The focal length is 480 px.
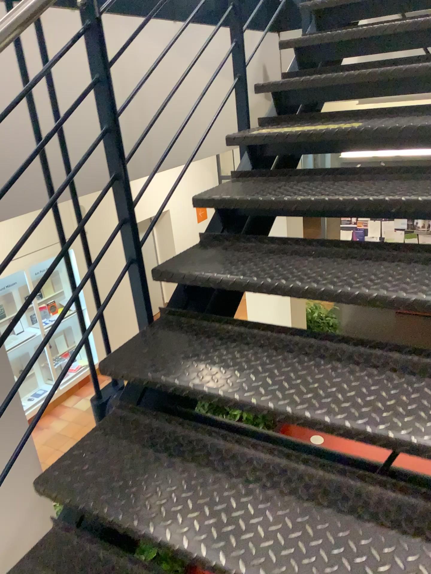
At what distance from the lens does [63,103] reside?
236 cm

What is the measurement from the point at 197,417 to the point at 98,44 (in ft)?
3.63

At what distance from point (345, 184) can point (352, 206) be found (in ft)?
0.53

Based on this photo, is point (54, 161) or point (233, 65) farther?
point (54, 161)

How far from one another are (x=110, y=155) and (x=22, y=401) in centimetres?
118

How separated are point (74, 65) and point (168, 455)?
2.15 meters

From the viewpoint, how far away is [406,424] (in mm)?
980

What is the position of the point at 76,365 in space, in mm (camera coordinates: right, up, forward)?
(-491, -301, 1693)

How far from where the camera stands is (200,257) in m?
1.56

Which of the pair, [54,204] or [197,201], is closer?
[54,204]

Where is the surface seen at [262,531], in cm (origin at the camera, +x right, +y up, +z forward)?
(10, -52, 98)

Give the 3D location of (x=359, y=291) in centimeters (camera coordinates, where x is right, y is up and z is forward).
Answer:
(37, -3, 122)

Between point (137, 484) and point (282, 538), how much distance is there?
369 mm

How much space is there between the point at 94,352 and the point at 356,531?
0.91 meters

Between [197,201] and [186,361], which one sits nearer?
[186,361]

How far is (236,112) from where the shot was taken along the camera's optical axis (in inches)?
83.7

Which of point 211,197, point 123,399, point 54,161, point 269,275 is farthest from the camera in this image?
point 54,161

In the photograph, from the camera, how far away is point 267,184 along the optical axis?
168 cm

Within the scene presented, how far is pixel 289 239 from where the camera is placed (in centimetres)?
163

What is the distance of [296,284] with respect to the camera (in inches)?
51.1

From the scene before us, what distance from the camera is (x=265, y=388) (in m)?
1.15

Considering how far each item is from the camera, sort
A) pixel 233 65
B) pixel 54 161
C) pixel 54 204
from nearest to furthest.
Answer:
pixel 54 204, pixel 233 65, pixel 54 161

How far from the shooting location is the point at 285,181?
5.51 ft
